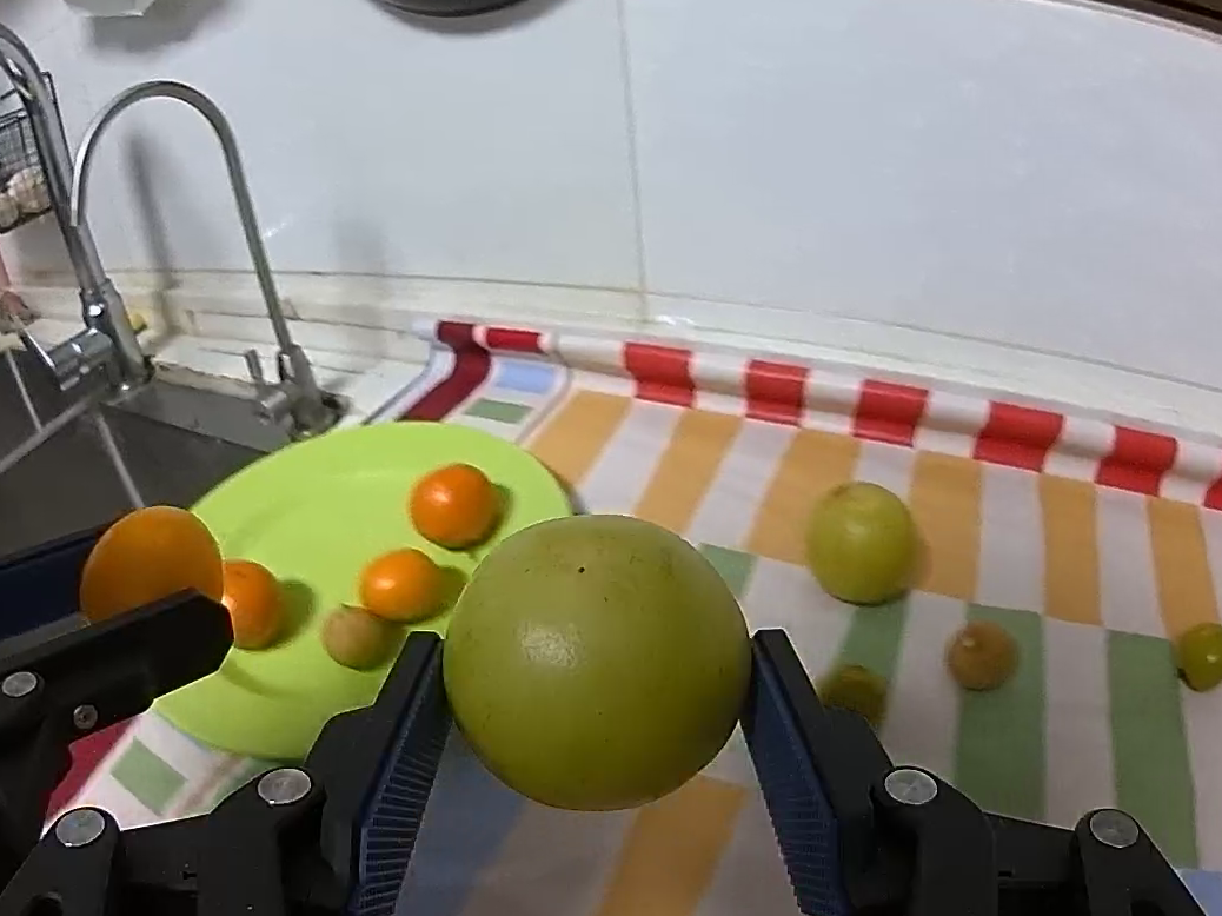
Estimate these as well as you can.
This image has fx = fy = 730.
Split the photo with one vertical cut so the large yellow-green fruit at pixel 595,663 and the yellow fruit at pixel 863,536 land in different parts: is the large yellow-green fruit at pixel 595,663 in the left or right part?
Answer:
left
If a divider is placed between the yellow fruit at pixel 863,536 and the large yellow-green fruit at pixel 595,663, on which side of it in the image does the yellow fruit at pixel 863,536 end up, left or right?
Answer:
right
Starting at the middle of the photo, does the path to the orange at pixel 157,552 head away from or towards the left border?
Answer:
towards
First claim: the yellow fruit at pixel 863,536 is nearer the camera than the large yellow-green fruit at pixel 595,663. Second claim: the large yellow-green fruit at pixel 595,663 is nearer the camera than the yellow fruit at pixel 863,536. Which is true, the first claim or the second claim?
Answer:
the second claim
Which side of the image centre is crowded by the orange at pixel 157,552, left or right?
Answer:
left
